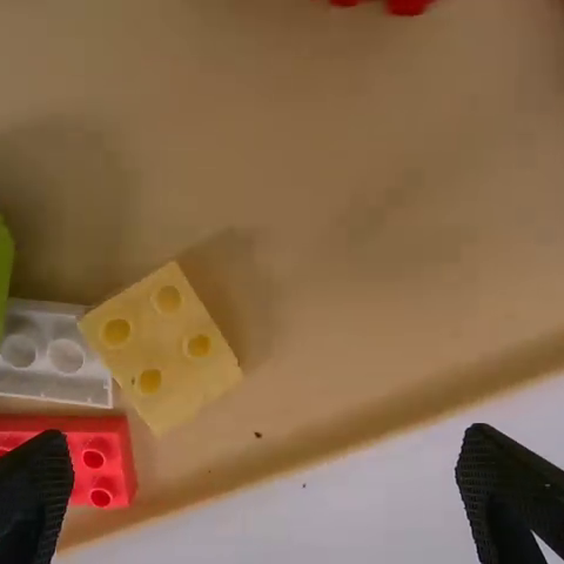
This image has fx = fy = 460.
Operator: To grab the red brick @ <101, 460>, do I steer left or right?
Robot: Left.
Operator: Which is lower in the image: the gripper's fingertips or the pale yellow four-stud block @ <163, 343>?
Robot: In the image, the gripper's fingertips appear lower than the pale yellow four-stud block @ <163, 343>.
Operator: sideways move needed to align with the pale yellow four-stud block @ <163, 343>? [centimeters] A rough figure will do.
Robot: 3 centimeters left, approximately.
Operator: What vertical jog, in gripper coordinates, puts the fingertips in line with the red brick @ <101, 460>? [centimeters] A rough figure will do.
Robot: It's 6 centimeters down in the gripper's frame.
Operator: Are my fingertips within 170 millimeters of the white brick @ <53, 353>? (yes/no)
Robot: yes
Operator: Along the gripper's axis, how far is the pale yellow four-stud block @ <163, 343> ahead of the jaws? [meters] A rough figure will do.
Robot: Close to 0.04 meters.
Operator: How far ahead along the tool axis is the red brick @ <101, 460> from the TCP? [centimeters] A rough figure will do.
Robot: Something like 5 centimeters.
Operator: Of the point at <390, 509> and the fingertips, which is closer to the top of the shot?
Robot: The fingertips are nearer the top of the shot than the point at <390, 509>.
